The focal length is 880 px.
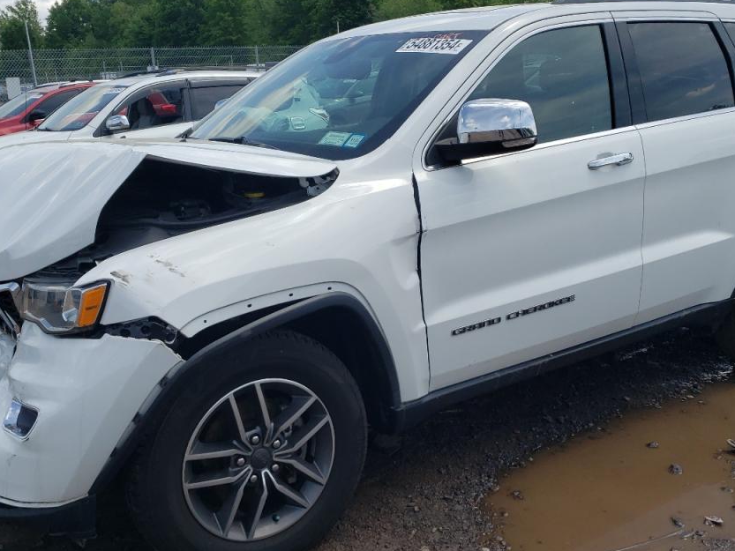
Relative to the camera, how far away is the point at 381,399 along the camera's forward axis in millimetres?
3337

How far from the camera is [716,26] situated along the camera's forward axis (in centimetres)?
447

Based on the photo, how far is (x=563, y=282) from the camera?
12.1ft

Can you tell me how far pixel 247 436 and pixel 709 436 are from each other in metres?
2.38

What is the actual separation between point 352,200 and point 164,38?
74.1 meters

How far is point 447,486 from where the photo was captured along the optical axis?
3.78 m

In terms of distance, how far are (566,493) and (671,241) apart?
1277mm

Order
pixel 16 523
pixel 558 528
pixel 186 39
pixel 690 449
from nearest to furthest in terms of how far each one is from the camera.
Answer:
pixel 16 523 → pixel 558 528 → pixel 690 449 → pixel 186 39

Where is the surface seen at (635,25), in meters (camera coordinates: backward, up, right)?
(-4.11, 1.17, 1.25)

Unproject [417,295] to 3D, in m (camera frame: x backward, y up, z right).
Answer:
(-3.27, -0.08, 0.19)

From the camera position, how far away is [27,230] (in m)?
2.99

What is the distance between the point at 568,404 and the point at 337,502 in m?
1.79

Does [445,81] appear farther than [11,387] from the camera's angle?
Yes

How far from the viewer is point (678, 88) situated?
418cm

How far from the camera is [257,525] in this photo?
307 centimetres

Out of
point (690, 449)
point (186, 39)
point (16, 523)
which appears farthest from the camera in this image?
point (186, 39)

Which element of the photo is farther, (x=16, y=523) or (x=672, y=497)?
(x=672, y=497)

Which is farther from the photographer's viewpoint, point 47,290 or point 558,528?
point 558,528

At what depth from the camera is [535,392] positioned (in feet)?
15.6

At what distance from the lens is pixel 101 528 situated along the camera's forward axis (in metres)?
3.54

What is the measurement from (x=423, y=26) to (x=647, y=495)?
2255mm

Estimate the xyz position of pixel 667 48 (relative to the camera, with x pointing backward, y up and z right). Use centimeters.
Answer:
(-420, 109, 143)

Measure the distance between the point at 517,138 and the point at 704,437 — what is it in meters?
1.90
